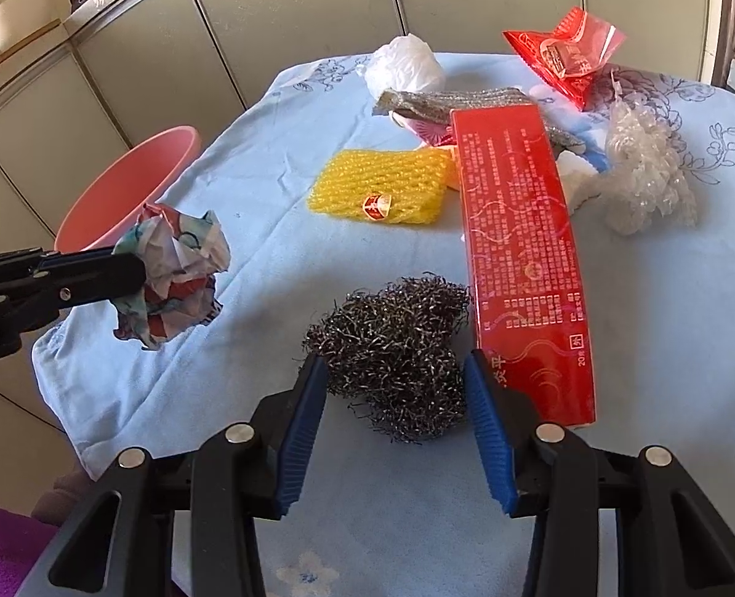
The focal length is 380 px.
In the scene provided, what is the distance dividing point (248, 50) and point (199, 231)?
28.13 inches

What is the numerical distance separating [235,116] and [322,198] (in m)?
0.731

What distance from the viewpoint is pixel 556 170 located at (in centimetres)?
13.2

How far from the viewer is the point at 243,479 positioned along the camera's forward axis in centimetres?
7.1

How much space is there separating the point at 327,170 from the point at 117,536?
224 millimetres

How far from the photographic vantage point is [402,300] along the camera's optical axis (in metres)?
0.151

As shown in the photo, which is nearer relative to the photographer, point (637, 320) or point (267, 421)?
point (267, 421)

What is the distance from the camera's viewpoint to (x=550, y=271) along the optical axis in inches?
4.82

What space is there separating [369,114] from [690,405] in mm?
301

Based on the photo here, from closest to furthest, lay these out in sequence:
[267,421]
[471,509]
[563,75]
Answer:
[267,421]
[471,509]
[563,75]

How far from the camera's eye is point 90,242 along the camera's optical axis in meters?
0.400

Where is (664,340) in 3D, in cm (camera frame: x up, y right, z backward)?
(-2.1, 12.8, -12.8)

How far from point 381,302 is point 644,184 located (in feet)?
0.454

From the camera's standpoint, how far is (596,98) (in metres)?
0.228

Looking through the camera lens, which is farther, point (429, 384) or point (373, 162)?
point (373, 162)

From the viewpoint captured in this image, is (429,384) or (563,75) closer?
(429,384)

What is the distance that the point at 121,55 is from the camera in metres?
0.624

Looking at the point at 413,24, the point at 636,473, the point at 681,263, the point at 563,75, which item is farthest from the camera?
the point at 413,24

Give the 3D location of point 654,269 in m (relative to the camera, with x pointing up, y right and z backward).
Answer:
(0.011, 0.140, -0.148)

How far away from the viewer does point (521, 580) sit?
0.097m

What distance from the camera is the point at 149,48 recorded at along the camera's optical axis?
62.3 centimetres

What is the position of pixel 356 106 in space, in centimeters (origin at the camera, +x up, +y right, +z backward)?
(16.9, -1.1, -30.7)

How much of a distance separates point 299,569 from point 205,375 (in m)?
0.110
